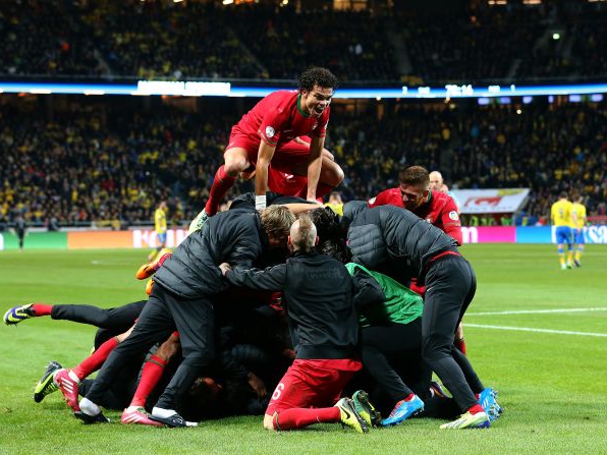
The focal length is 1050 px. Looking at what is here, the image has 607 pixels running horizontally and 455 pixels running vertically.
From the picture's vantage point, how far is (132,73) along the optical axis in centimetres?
5956

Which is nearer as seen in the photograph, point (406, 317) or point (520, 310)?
point (406, 317)

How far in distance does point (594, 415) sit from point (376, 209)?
8.38ft

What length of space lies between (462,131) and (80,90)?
24445 millimetres

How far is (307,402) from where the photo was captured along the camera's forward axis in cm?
857

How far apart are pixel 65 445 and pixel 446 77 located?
5859 cm

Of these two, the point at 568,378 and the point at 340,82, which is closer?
the point at 568,378

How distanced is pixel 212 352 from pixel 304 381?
88 centimetres

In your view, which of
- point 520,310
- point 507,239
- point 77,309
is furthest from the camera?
point 507,239

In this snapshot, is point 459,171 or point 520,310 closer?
point 520,310

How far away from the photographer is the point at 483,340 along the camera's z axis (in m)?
15.2

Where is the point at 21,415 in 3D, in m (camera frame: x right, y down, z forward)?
(-2.48, 1.66, 9.25)

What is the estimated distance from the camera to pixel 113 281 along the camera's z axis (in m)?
27.2

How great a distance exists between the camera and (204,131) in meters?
63.1

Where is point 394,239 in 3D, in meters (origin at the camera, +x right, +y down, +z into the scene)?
(0.77, 0.10, 8.90)

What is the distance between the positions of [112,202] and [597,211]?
87.1 ft

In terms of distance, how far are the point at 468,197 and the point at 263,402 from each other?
5335 centimetres

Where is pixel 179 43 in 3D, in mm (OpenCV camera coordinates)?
(-7336, -10929, 62323)

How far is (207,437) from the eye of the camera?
318 inches

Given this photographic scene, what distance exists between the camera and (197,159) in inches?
2412

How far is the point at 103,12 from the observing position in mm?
62353

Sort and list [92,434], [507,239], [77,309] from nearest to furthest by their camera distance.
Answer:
[92,434], [77,309], [507,239]

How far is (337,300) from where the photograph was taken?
8.59m
